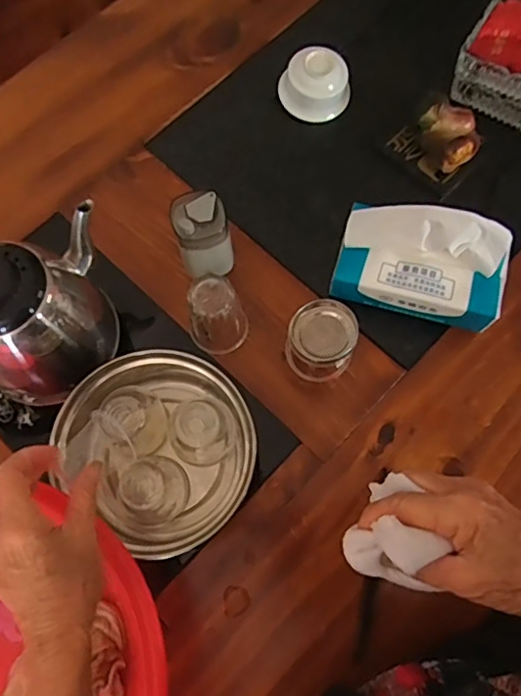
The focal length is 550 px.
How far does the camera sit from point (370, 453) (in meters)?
0.519

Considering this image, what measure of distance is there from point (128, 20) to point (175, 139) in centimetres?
18.4

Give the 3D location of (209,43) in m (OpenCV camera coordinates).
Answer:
(-0.063, -0.372, 0.672)

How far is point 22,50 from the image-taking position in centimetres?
124.8

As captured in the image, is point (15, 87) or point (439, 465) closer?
point (439, 465)

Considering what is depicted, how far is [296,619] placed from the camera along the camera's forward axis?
476 millimetres

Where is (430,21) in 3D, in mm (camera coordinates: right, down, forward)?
(211, -405, 681)

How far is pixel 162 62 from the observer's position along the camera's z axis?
668 millimetres

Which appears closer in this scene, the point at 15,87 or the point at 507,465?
the point at 507,465

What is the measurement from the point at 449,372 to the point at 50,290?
0.381 m

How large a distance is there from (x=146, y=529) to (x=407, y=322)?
0.318 metres

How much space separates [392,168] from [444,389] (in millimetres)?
261

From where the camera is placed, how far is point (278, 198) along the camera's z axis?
24.26 inches

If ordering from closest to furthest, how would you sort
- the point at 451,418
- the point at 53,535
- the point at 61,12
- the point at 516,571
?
the point at 516,571 → the point at 53,535 → the point at 451,418 → the point at 61,12

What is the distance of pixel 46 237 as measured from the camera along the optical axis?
0.619 metres

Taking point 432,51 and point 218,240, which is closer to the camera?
point 218,240

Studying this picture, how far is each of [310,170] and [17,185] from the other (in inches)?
13.05

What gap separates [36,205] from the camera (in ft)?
2.010

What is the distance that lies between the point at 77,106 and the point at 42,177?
0.103 meters

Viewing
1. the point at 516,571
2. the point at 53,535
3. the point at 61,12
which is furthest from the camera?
the point at 61,12

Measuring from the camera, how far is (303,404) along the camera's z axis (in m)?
0.536

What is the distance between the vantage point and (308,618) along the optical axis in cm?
47.6

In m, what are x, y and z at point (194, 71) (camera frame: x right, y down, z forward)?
(-0.080, -0.334, 0.665)
